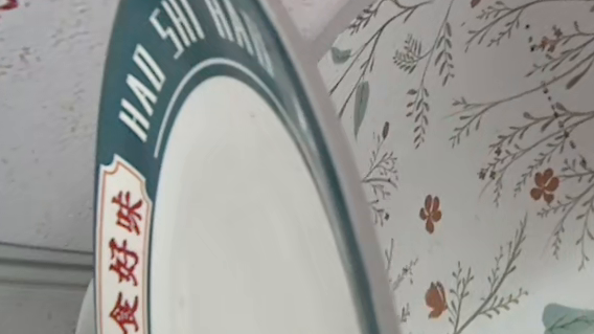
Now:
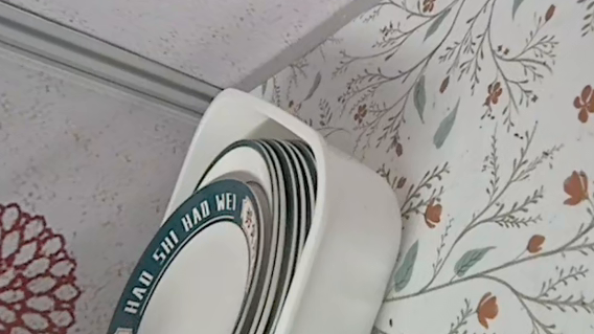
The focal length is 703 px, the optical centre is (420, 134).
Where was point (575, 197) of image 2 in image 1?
[437, 308]
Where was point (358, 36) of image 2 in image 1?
hidden
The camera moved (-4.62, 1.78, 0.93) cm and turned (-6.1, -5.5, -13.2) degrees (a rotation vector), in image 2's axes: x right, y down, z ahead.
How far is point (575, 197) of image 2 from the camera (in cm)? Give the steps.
Same point in image 1: (437, 308)
Lens distortion: small, but non-square pixels can throw off triangulation
Depth by eye ≈ 32.6 cm
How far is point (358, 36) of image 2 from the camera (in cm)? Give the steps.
Same point in image 1: hidden, so can't triangulate
Depth by eye ≈ 54.7 cm
